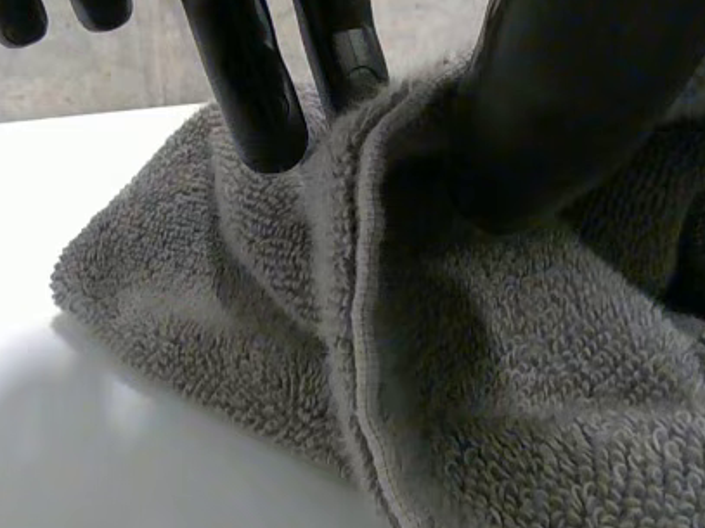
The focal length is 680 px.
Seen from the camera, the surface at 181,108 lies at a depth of 669 millimetres.
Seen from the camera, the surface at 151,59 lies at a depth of 658 millimetres.
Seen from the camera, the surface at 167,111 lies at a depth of 657 millimetres.
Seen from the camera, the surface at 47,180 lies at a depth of 462 millimetres.
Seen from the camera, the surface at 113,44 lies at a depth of 638 millimetres.
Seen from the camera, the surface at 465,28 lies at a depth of 778 millimetres.
